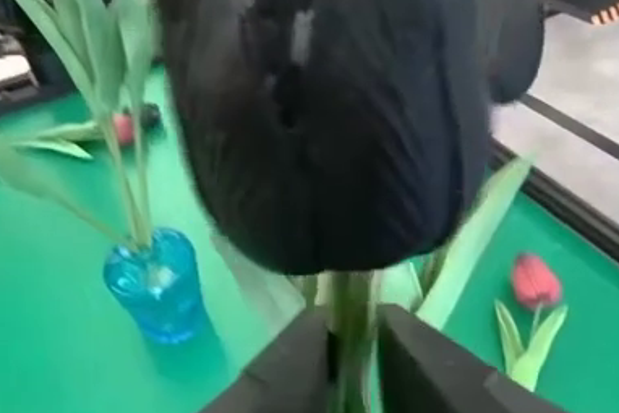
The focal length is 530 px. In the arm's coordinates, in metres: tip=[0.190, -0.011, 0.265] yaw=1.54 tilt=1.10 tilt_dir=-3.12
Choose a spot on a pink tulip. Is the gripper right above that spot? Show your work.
Pink tulip: pixel (535, 282)
Spot straight below the gripper: (355, 330)
Error right in the image ~ 0.148 m
Error up in the image ~ 0.201 m
Image right, in the arm's axes = (cos(yaw), sin(yaw)) = (cos(1.54), sin(1.54)) = (0.031, 1.000)
Image up, in the arm's axes = (-sin(yaw), cos(yaw)) = (-1.000, 0.031)
Move = error right * image right + error up * image up = 0.148 * (0.031, 1.000) + 0.201 * (-1.000, 0.031) = (-0.196, 0.154) m
New position = tip + move = (0.190, -0.011) + (-0.196, 0.154) = (-0.006, 0.143) m
Distance to move = sqrt((-0.196)**2 + 0.154**2) = 0.249 m
Lined up (within 0.02 m)? 0.249 >= 0.02, so no
